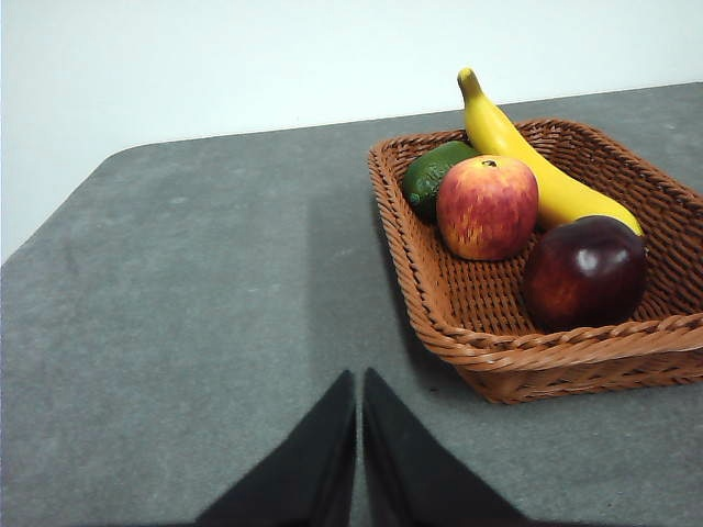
Prompt: Please report the distance between the lens and the spot at (272, 380). [cm] Tell me briefly.
Response: The camera is 29.3 cm from the spot at (272, 380).

Prompt: From where this photo was taken, how far away is the dark maroon plum at (583, 271) (cm)? Tell me briefly.
Response: Around 25.8 cm.

Prompt: Tell me the distance between the green fruit at (433, 172) and the spot at (164, 336). [cm] Tell me briefly.
Response: 22.8 cm or so.

Prompt: What depth would a depth sensor at the camera report for the green fruit at (433, 172) (cm)? Tell me briefly.
Response: About 38.6 cm from the camera.

Prompt: Tell me how far into the scene the red-orange apple at (488, 205) sits, measured from the camera. [cm] Tell me briefly.
Response: About 32.3 cm from the camera.

Prompt: If you stretched a string from the spot at (44, 40) straight to the red-orange apple at (488, 205), how long would it be (cm)? Tell me briefly.
Response: Estimated: 60.3 cm.

